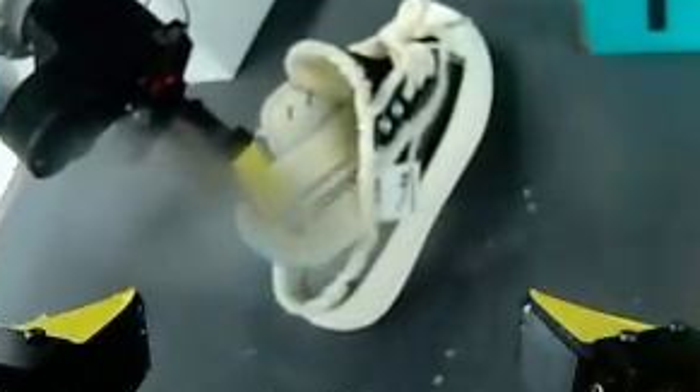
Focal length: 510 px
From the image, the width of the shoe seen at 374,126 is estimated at five inches.
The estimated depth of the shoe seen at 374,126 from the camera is twelve inches.
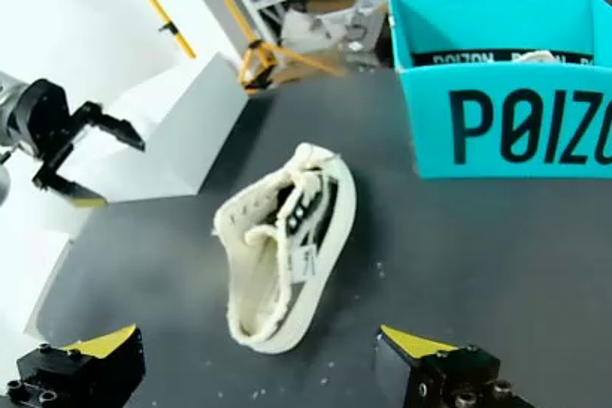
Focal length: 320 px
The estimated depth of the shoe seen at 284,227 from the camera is eleven inches.
